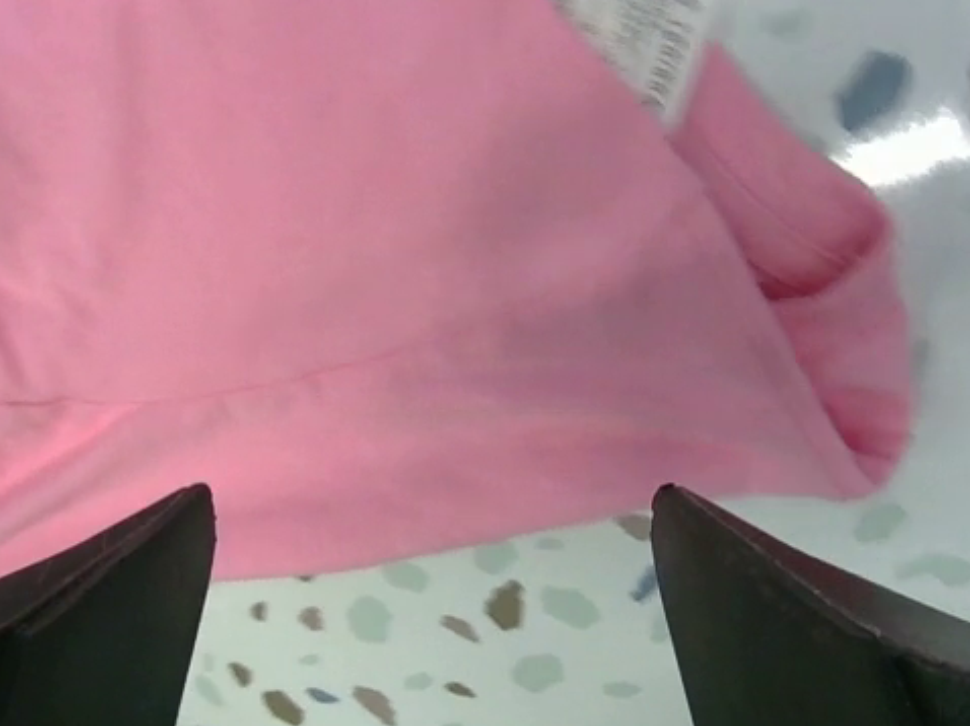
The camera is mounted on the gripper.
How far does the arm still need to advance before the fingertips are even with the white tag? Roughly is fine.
0.09 metres
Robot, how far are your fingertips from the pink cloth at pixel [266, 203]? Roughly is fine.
0.10 metres
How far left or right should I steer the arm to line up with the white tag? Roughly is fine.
0.04 metres right
